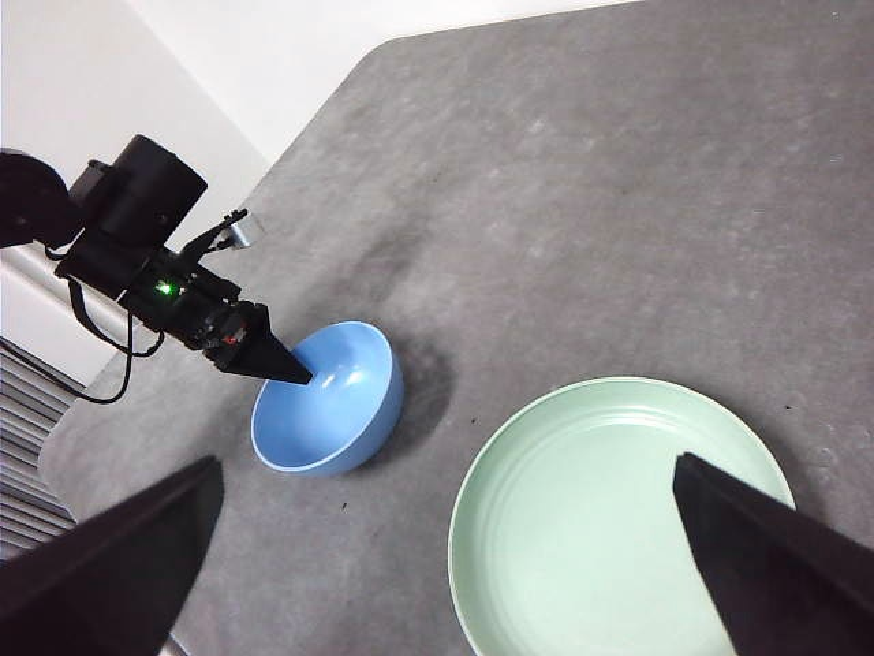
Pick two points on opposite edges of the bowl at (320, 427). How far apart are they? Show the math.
Actual size ≈ 13.0 cm
Edges: (278, 469), (386, 338)
Size in pixels = √((386 - 278)² + (469 - 338)²) = 170 px
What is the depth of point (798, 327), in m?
0.390
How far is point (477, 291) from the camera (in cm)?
54.6
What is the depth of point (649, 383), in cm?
39.1
